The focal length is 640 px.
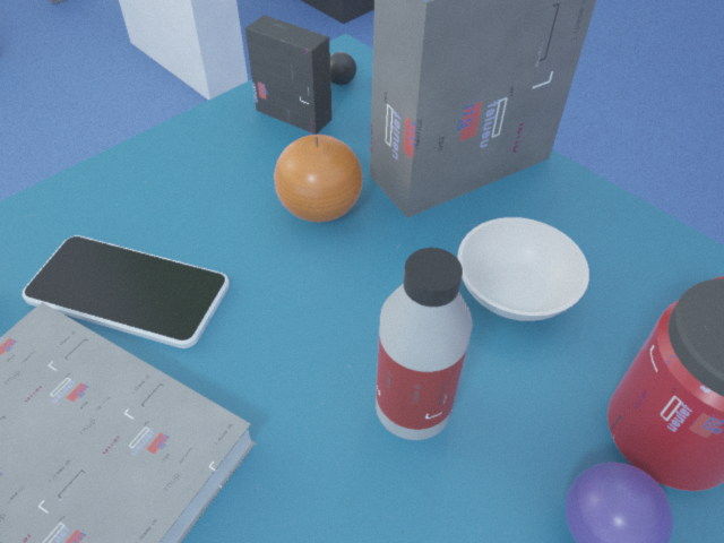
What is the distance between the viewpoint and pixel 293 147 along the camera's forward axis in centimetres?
51.7

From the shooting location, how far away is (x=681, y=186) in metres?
1.868

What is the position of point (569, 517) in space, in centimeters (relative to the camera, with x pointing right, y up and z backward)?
(11.7, -13.9, -36.2)

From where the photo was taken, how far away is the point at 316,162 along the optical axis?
503mm

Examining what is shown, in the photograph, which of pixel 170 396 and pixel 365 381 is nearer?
pixel 170 396

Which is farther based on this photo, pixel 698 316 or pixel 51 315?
pixel 51 315

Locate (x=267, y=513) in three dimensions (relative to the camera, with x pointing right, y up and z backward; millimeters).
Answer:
(-58, -147, -390)

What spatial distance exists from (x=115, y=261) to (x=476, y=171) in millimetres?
311

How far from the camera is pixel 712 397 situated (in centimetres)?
33.2

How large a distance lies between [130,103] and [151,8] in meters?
0.308

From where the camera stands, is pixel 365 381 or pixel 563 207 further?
pixel 563 207

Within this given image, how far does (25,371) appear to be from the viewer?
422 mm

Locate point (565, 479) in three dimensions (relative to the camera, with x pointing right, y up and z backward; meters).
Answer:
(0.129, -0.132, -0.406)

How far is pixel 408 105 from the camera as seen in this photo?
0.478 meters

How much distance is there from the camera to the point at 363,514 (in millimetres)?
391

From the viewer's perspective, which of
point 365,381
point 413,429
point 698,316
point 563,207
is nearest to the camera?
point 698,316

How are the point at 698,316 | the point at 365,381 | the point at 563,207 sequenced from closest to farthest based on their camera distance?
the point at 698,316 → the point at 365,381 → the point at 563,207

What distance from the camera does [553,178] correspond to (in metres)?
0.592

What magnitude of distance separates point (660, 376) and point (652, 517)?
75 millimetres

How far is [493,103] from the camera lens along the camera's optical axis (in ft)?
1.676

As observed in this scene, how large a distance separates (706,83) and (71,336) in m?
2.356

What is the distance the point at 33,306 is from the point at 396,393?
11.63 inches

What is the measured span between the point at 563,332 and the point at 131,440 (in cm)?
31.0
